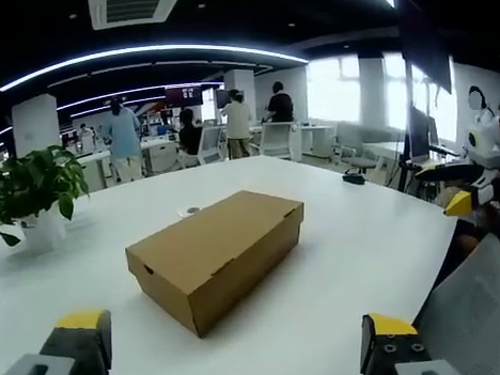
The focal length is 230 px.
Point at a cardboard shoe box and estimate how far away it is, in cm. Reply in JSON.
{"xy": [198, 266], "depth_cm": 27.1}
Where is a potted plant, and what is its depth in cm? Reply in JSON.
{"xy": [48, 172], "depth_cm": 40.6}
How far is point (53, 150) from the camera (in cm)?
42.8
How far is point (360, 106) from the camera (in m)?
3.86
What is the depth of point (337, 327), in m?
0.26
